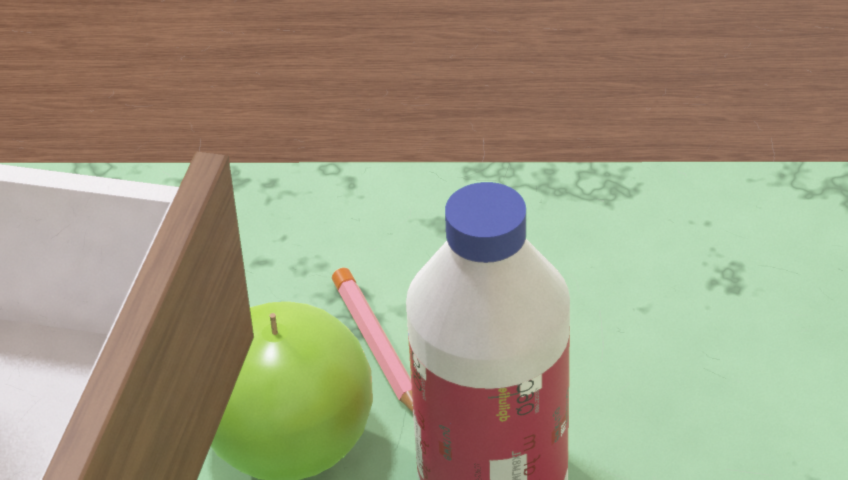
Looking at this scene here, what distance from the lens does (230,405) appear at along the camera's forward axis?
32.24 inches

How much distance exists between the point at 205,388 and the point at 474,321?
10.7 centimetres

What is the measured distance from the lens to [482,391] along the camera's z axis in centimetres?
77.0

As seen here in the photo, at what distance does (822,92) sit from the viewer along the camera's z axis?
8.119 ft

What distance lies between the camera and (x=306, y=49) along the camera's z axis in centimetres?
257.7

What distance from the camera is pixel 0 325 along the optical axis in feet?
2.54

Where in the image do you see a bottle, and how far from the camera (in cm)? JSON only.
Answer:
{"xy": [489, 347], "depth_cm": 75.7}

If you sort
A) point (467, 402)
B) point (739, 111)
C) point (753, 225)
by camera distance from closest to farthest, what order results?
point (467, 402)
point (753, 225)
point (739, 111)

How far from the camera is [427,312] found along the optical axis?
2.514 ft

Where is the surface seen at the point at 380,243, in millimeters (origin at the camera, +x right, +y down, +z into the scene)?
(-21, 2, 965)

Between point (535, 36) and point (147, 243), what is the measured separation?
6.180ft

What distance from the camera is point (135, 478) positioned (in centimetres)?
64.7

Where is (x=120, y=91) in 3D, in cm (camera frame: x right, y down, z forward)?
(-37.7, -18.5, 253.1)

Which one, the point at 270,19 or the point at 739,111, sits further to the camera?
the point at 270,19

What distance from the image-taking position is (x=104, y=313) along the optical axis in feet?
2.49

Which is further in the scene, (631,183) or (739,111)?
(739,111)

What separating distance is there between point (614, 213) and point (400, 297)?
115 mm

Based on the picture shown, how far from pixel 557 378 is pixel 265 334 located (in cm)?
12.4
